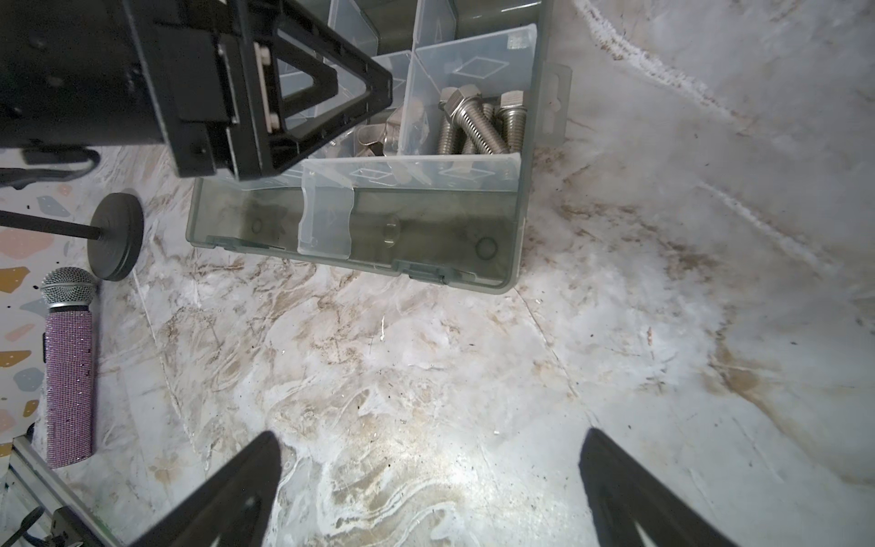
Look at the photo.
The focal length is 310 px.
[INFO] estimated depth of the smoky-grey organizer box near (414, 213) (mm): 240
[INFO] end effector aim correction toward the silver screw near (463, 107) (mm; positive means right and up): [19, 88]
[INFO] left/right shift for the smoky-grey organizer box near (414, 213) (mm; use signs: + is right): -14
[INFO] TCP approach offset of the silver screw near (463, 107) (mm): 152
